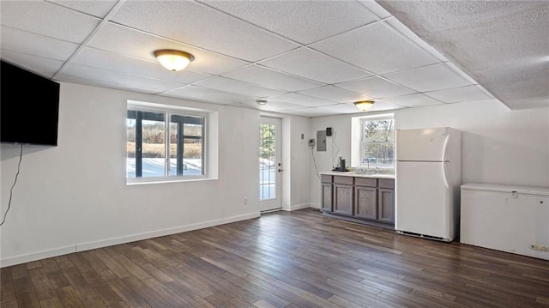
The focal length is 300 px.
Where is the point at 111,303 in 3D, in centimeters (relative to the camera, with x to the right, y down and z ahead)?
(-141, 129, 259)

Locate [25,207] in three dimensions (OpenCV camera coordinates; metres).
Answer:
(-2.92, 0.62, 3.52)

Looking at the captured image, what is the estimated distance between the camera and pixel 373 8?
1.78 metres

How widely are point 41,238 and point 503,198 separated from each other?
231 inches

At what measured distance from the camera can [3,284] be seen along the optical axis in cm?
292

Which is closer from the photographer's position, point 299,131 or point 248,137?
point 248,137

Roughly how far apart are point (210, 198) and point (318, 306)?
3.17 meters

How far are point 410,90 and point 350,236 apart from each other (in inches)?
91.4

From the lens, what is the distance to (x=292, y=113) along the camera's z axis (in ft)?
21.5

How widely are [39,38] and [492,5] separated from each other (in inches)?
117

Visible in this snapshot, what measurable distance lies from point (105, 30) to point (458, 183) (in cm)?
506

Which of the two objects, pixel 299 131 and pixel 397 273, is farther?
pixel 299 131

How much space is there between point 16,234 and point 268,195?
4.26 meters

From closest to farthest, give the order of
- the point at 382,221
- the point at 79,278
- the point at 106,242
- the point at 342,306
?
the point at 342,306
the point at 79,278
the point at 106,242
the point at 382,221

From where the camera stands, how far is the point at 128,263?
11.4 ft

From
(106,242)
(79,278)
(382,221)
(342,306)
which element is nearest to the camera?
(342,306)

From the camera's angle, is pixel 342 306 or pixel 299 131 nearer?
pixel 342 306

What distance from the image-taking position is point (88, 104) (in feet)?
13.0

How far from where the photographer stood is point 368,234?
480 centimetres

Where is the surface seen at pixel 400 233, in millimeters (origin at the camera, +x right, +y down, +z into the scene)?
(2023, 1284, 4836)

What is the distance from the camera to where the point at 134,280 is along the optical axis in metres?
3.03

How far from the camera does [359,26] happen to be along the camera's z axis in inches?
79.6

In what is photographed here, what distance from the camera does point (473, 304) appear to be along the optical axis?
2.56 metres
